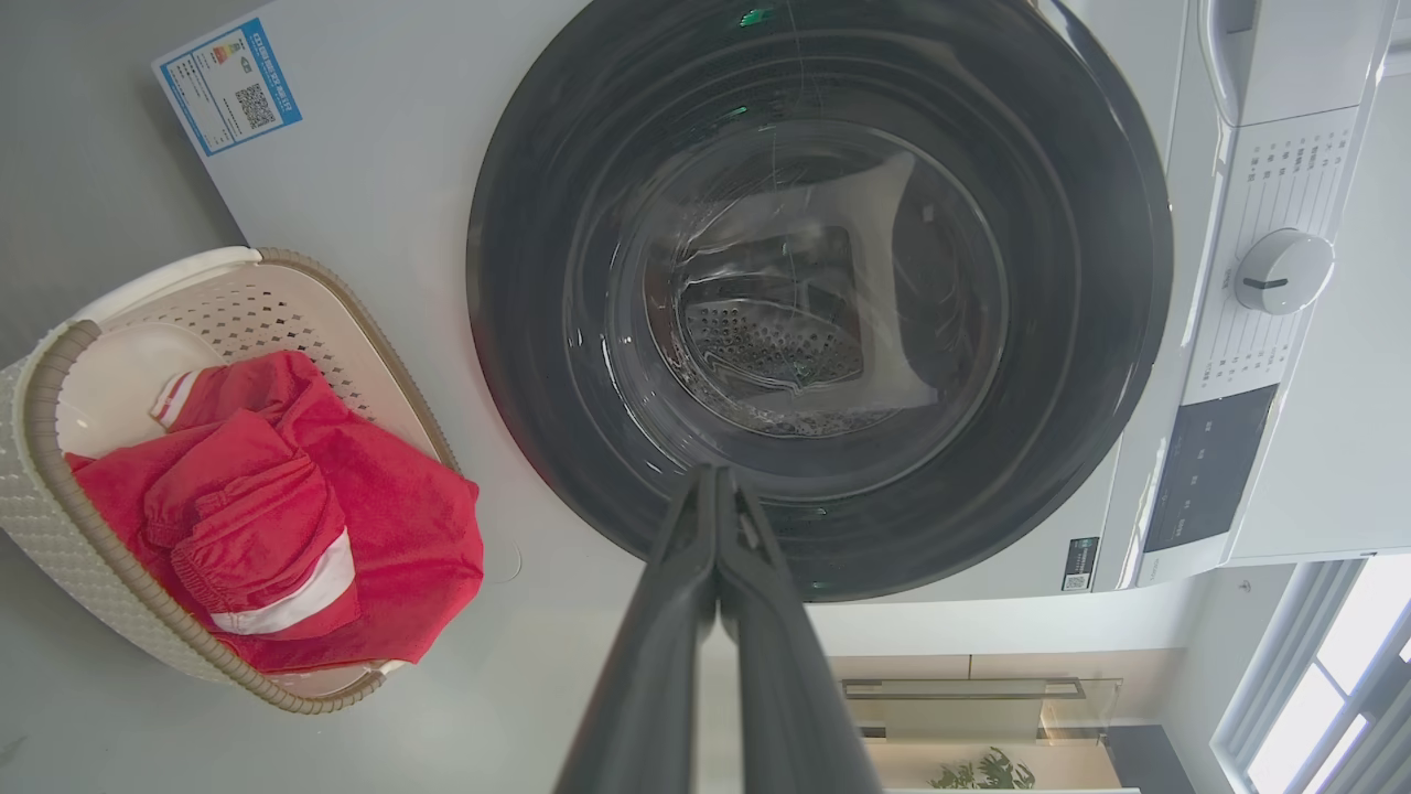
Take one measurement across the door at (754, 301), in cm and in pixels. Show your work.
Actual size ≈ 40.9 cm
Edge pixels: (469, 301), (1167, 301)
Size in pixels = 1167 - 469 = 698 px
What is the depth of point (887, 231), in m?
0.353
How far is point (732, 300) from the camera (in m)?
0.402
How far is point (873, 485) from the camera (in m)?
0.418
